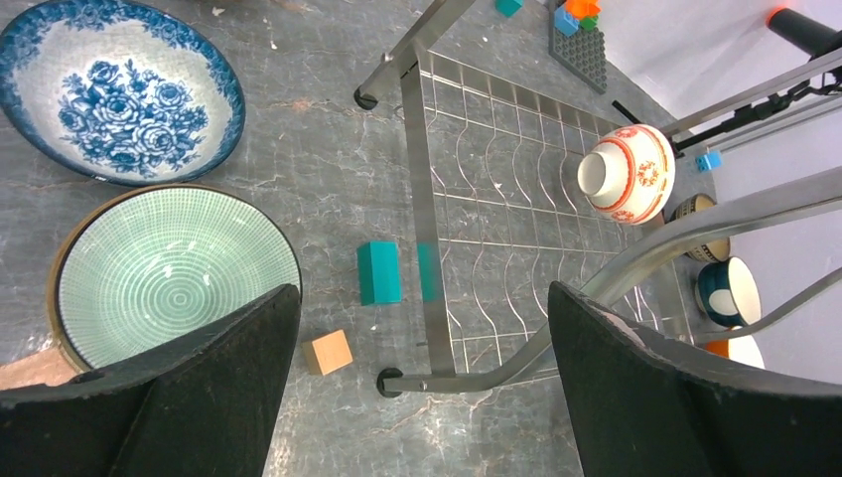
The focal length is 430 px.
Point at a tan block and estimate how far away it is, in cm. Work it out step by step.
Pixel: (327, 351)
Endpoints: (307, 361), (349, 346)
Size in pixels = sqrt((349 - 307)^2 + (361 - 346)^2) = 45 px
True size ≈ 3.1 cm
Depth = focal length * true size / size in pixels = 430 * 3.1 / 45 = 29.6 cm
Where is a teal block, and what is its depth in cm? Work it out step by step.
Pixel: (378, 271)
Endpoints: (376, 240), (381, 304)
Size in pixels = sqrt((381 - 376)^2 + (304 - 240)^2) = 64 px
True size ≈ 5.1 cm
Depth = focal length * true size / size in pixels = 430 * 5.1 / 64 = 34.3 cm
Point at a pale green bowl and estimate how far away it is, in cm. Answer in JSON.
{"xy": [169, 272], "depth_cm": 25.5}
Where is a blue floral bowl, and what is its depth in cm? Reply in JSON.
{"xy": [118, 89], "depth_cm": 27.8}
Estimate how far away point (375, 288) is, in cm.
33.9
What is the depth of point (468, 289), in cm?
42.4
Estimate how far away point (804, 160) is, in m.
0.804
